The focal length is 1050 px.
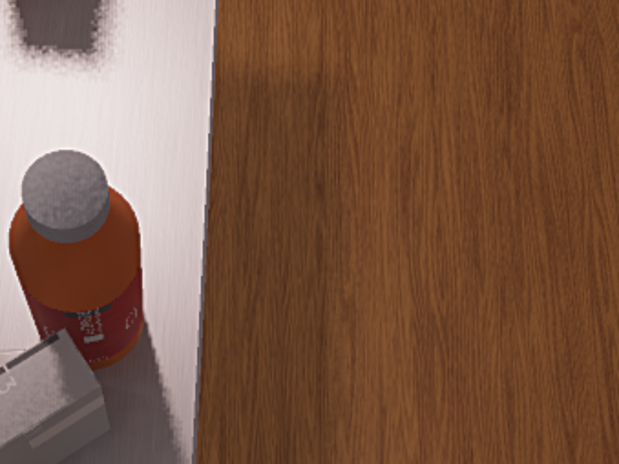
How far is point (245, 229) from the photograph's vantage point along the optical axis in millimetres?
1467

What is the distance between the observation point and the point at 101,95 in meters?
0.538

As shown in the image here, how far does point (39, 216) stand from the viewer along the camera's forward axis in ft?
1.150

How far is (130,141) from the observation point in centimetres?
53.0

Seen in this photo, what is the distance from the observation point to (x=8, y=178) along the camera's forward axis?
514 mm
